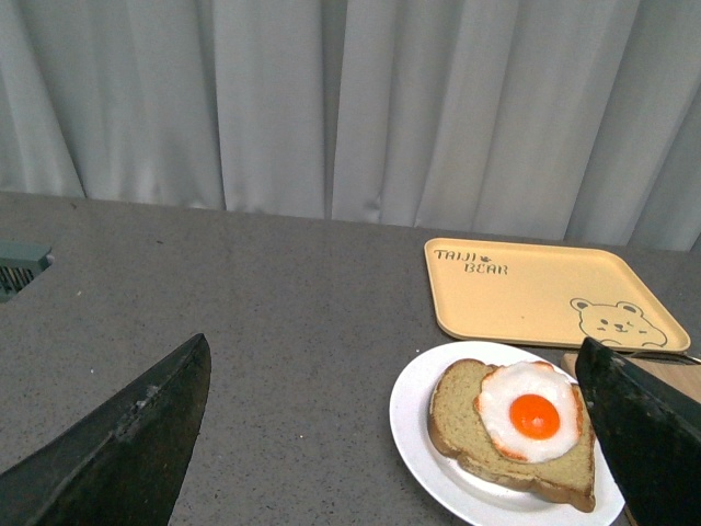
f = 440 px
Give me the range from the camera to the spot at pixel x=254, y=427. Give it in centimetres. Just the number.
40

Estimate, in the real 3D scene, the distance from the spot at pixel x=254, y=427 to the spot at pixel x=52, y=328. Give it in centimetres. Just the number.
28

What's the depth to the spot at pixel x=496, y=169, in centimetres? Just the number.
68

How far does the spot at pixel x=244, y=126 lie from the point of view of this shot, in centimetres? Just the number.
68

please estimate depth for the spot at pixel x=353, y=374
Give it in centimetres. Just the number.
46

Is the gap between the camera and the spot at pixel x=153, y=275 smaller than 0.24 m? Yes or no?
No.

